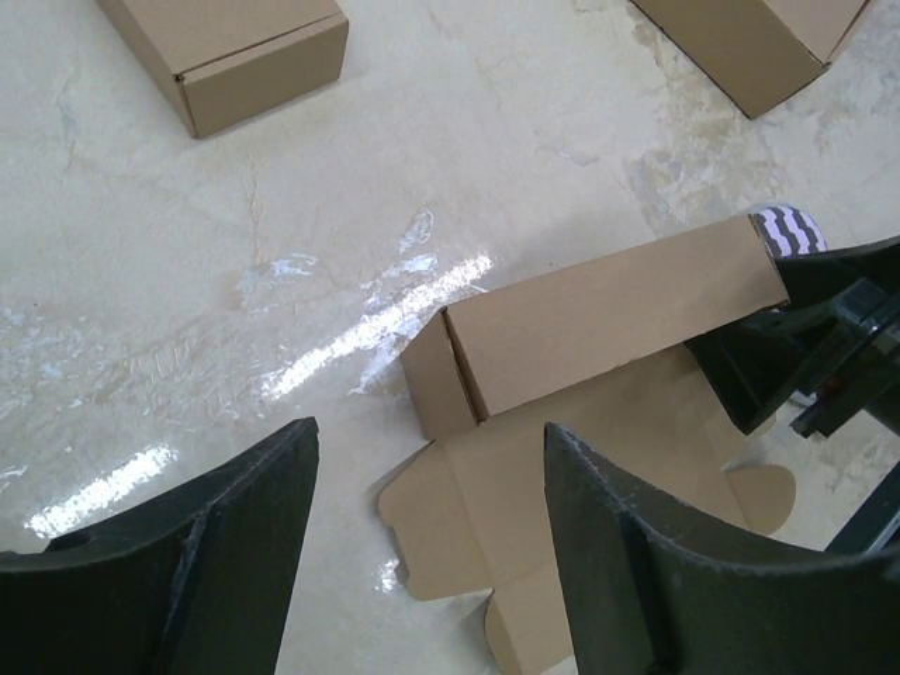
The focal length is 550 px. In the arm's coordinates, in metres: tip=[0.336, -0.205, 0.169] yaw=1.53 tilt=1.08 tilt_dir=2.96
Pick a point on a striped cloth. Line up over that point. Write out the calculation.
Striped cloth: at (789, 231)
Going straight down, the gripper lands at: (366, 448)
Gap right in the picture ≈ 0.292 m
Gap up in the picture ≈ 0.152 m
Picture right, in the arm's axes = (cos(yaw), sin(yaw)) = (cos(1.53), sin(1.53)) = (0.041, 0.999)
Picture up, in the arm's axes = (-sin(yaw), cos(yaw)) = (-0.999, 0.041)
Move = gap right × picture right + gap up × picture up = 0.292 × (0.041, 0.999) + 0.152 × (-0.999, 0.041) = (-0.140, 0.298) m
New position = tip + move = (0.336, -0.205) + (-0.140, 0.298) = (0.196, 0.093) m
Distance to move = √((-0.140)² + 0.298²) = 0.329 m
Lined up before the move (within 0.02 m)? 0.329 ≥ 0.02, so no
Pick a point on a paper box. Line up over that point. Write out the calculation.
Paper box: at (573, 348)
Going straight down, the gripper lands at: (366, 448)
Gap right in the picture ≈ 0.076 m
Gap up in the picture ≈ 0.040 m
Picture right, in the arm's axes = (cos(yaw), sin(yaw)) = (cos(1.53), sin(1.53)) = (0.041, 0.999)
Picture up, in the arm's axes = (-sin(yaw), cos(yaw)) = (-0.999, 0.041)
Move = gap right × picture right + gap up × picture up = 0.076 × (0.041, 0.999) + 0.040 × (-0.999, 0.041) = (-0.037, 0.078) m
New position = tip + move = (0.336, -0.205) + (-0.037, 0.078) = (0.299, -0.127) m
Distance to move = √((-0.037)² + 0.078²) = 0.086 m
Lined up before the move (within 0.02 m)? 0.086 ≥ 0.02, so no
